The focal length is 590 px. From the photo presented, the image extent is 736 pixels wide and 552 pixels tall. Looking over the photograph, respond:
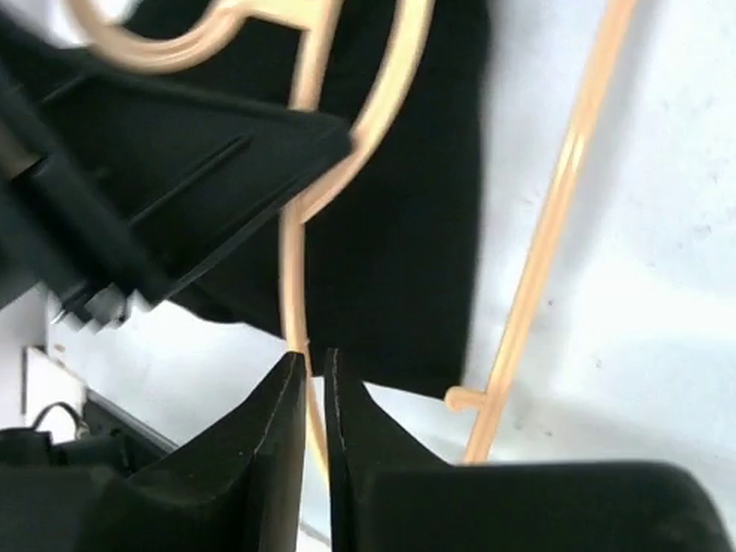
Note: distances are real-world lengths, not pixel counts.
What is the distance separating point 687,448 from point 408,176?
0.17 m

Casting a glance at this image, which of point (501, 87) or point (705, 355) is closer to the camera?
point (705, 355)

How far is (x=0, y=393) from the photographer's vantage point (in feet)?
2.47

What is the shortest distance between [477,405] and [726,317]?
10.5 cm

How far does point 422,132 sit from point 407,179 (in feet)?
0.08

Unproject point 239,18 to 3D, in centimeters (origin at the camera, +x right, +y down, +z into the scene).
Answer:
(-4.3, -8.5, 19.3)

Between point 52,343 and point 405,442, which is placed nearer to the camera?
point 405,442

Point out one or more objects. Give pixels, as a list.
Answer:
- hanger (553, 209)

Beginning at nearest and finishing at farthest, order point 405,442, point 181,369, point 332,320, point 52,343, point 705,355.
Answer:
point 405,442 → point 705,355 → point 332,320 → point 181,369 → point 52,343

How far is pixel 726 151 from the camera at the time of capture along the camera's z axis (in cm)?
22.0

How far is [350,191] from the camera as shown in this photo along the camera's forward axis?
1.044ft

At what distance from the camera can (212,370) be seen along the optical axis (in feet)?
1.50

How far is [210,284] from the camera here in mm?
386

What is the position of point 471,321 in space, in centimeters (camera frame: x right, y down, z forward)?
(5.1, 2.3, 29.5)

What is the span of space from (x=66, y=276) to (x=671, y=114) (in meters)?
0.22

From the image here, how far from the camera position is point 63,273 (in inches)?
5.95

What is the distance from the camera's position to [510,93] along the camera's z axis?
277 mm

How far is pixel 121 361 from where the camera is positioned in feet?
1.87
